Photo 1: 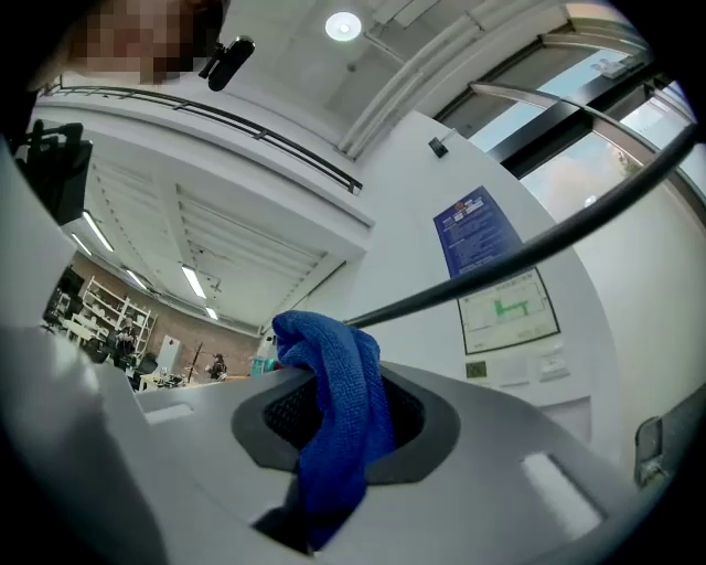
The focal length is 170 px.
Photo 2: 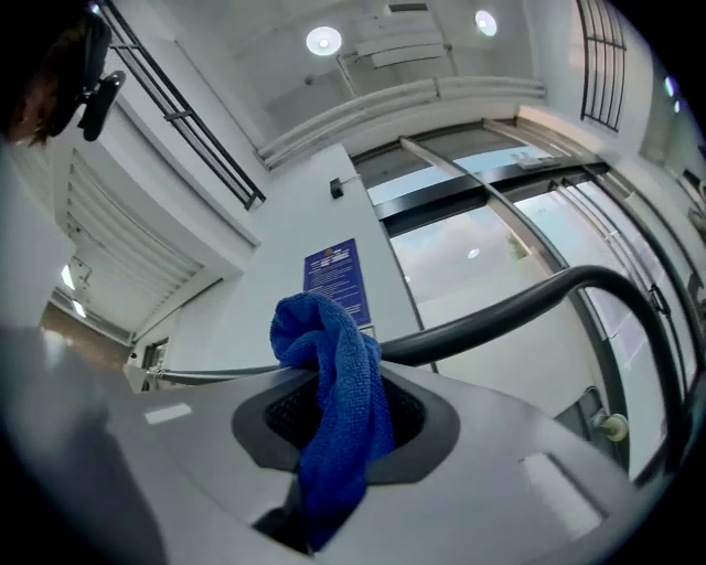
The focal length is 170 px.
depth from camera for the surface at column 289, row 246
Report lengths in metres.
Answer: 1.02 m
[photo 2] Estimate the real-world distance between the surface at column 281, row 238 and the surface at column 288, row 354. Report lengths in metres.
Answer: 1.19 m
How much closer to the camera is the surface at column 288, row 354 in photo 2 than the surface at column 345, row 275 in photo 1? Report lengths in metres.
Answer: 1.41 m
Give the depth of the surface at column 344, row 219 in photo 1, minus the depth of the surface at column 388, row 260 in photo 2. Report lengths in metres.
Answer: 0.64 m
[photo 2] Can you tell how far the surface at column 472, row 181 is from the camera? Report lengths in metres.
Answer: 1.04 m
